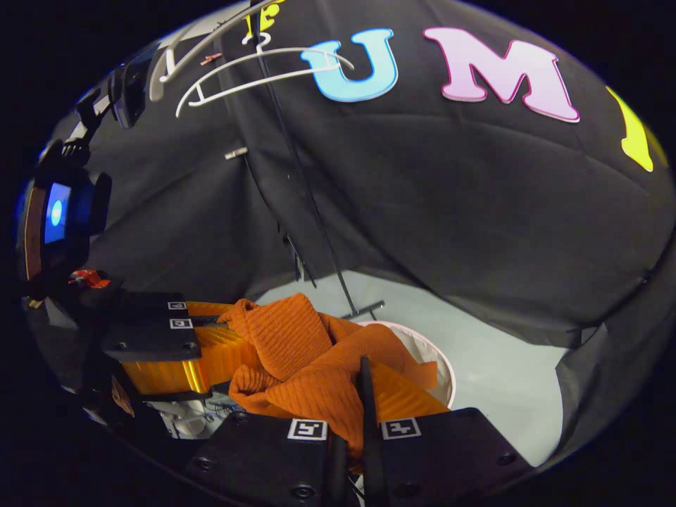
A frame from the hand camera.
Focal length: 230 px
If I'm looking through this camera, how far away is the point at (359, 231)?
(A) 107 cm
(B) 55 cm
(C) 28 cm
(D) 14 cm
A
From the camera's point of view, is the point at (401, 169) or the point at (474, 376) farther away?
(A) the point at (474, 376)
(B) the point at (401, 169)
A
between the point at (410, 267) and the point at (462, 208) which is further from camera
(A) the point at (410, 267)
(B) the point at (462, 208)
A
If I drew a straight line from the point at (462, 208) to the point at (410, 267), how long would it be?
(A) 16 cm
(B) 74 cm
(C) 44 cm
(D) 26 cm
C
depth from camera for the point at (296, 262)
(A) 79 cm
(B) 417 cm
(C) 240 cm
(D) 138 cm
D
